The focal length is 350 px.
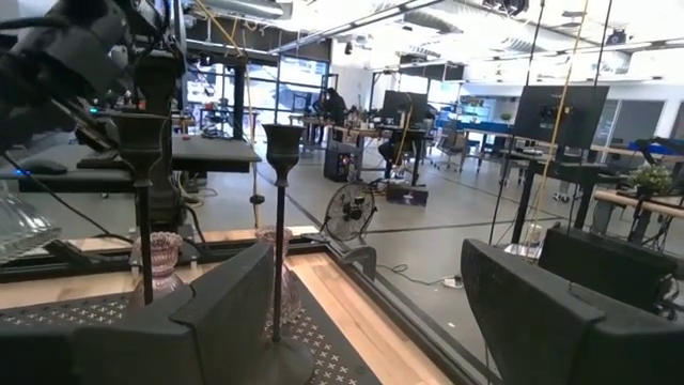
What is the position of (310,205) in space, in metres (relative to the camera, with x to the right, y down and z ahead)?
(-0.329, 0.133, 4.022)

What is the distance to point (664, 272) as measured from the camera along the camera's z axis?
1847 millimetres

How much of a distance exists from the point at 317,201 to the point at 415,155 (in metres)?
1.671

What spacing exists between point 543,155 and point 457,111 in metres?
2.842

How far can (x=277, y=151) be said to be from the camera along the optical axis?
24.8 centimetres

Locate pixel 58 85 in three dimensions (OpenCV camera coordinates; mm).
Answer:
(-259, -101, 317)

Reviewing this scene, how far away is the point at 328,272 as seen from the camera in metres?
0.767

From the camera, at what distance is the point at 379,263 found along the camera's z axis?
9.153 ft

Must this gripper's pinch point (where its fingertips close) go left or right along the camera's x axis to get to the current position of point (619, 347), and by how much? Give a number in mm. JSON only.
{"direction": "right", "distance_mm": 34}

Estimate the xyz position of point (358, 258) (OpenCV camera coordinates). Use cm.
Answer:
(4.5, 14.6, 79.6)

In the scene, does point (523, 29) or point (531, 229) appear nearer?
point (531, 229)

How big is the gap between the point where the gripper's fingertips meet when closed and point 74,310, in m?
0.362

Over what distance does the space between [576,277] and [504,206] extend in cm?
281.2

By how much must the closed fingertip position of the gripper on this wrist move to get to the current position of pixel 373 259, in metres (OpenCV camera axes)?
(0.071, 0.135, 0.714)

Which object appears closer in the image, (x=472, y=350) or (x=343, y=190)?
(x=472, y=350)

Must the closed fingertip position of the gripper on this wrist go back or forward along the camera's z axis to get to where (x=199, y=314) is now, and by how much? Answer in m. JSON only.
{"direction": "back", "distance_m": 0.049}

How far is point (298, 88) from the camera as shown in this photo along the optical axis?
5.345 m

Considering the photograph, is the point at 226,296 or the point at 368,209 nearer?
the point at 226,296

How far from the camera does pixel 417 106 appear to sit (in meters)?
4.827

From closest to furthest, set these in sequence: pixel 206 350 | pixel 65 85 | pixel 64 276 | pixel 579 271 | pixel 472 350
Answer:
1. pixel 206 350
2. pixel 65 85
3. pixel 64 276
4. pixel 472 350
5. pixel 579 271

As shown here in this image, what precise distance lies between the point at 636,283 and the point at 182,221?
236.6 centimetres

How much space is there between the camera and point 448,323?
209.5 centimetres

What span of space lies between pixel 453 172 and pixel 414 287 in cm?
372.5

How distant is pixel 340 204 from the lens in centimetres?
297.2

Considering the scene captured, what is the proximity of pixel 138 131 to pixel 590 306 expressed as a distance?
0.234 metres

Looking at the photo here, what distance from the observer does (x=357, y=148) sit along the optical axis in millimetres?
5154

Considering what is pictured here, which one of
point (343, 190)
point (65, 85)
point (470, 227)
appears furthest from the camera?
point (470, 227)
